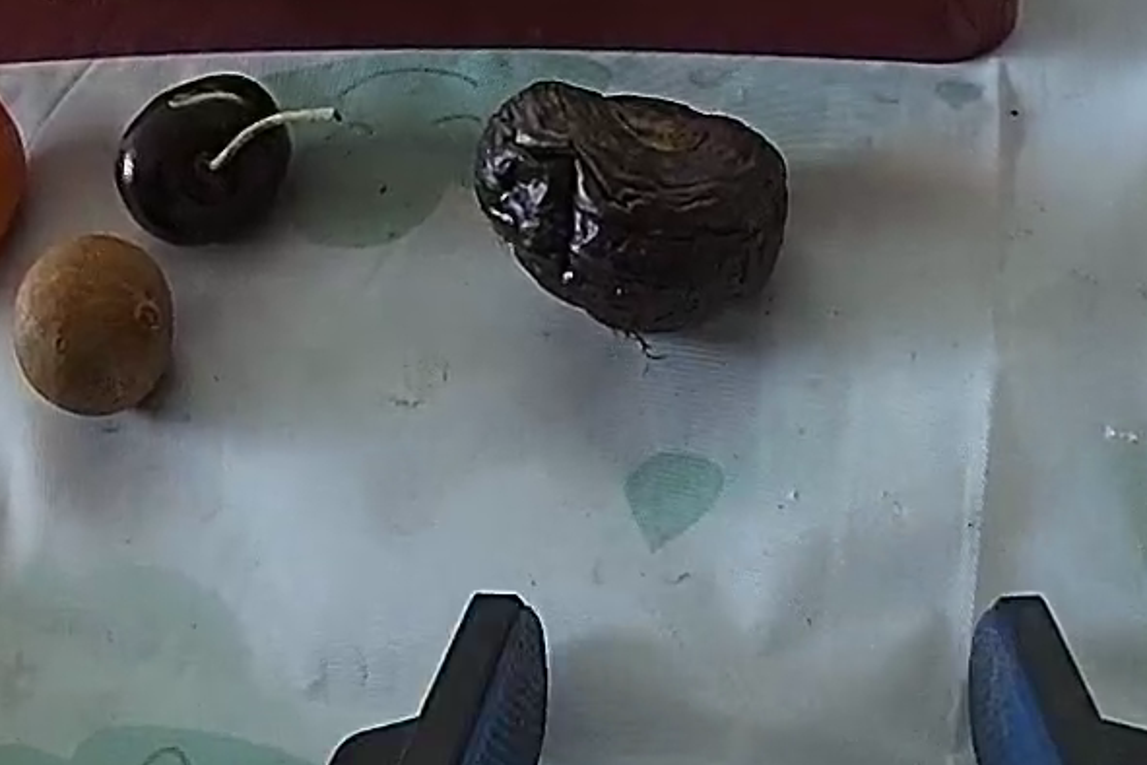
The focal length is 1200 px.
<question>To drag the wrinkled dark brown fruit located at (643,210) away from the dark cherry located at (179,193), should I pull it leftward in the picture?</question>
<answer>no</answer>
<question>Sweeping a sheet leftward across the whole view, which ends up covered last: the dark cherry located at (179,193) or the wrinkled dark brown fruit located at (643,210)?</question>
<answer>the dark cherry</answer>
